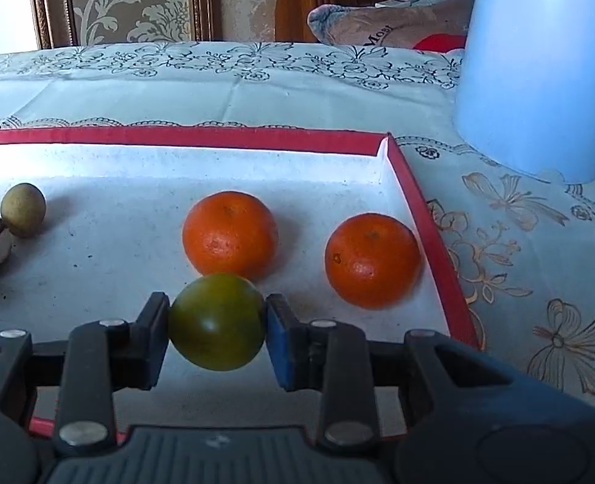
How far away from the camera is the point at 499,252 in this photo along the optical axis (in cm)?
23.9

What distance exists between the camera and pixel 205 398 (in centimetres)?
16.2

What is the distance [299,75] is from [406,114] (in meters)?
0.125

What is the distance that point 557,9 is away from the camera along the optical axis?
9.85 inches

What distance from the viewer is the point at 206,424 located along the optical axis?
155 millimetres

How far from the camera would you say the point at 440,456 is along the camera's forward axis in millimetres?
55

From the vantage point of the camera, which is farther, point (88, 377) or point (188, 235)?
point (188, 235)

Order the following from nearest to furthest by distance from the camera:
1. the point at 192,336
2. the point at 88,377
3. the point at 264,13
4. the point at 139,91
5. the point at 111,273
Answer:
the point at 88,377, the point at 192,336, the point at 111,273, the point at 139,91, the point at 264,13

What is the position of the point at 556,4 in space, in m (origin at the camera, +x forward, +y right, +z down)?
(0.249, 0.191, -0.155)

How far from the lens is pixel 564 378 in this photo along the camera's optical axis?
0.174 meters

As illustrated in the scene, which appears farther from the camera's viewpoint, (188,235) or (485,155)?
(485,155)

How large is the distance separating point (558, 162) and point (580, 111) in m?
0.043

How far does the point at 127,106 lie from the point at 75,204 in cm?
15.8

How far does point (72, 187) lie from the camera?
259 millimetres

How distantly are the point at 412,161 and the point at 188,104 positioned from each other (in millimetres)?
196

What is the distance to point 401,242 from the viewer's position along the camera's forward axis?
0.631 feet

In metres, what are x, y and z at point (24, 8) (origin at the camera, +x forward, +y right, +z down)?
(0.680, -0.520, -0.452)

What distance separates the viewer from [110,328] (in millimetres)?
93

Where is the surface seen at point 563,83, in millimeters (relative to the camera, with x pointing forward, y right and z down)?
(274, 199, -105)

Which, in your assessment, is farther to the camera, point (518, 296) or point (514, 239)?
point (514, 239)

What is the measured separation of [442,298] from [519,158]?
19.3 cm

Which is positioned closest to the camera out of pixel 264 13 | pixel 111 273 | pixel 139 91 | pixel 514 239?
pixel 111 273

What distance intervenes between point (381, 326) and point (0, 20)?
2.953ft
